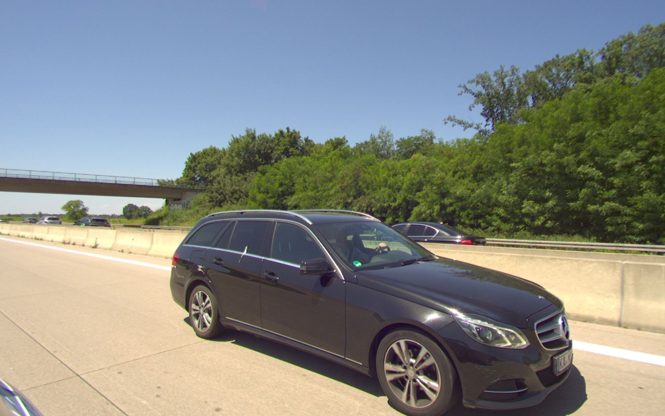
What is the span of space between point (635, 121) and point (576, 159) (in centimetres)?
437

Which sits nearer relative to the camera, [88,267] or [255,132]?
[88,267]

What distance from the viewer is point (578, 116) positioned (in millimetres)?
25433

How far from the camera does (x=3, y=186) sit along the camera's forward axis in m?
52.7

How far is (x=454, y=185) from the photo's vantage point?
31884 mm

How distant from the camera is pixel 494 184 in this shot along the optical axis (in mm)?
30074

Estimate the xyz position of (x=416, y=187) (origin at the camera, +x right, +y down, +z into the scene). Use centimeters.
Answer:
(733, -169, 3459)

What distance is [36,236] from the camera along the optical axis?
25257mm

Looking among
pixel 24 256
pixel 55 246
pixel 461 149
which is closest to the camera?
pixel 24 256

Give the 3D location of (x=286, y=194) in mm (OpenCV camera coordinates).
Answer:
(-5732, -1619, 49408)

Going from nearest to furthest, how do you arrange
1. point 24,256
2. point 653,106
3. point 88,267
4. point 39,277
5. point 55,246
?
point 39,277
point 88,267
point 24,256
point 55,246
point 653,106

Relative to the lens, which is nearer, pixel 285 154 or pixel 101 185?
pixel 101 185

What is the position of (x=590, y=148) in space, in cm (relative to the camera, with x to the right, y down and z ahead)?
(1608, -359, 2451)

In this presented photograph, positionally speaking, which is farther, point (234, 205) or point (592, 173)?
point (234, 205)

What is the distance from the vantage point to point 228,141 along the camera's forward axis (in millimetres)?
64027

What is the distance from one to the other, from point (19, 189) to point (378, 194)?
49.3 m

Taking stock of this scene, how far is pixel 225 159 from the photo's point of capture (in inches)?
2568

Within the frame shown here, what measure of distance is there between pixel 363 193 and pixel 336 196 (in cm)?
271

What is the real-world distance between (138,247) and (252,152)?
157 feet

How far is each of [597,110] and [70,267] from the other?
2845cm

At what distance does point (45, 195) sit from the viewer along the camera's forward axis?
5703 centimetres

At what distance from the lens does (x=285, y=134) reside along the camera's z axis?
68.1 m

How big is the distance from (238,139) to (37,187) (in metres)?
28.0
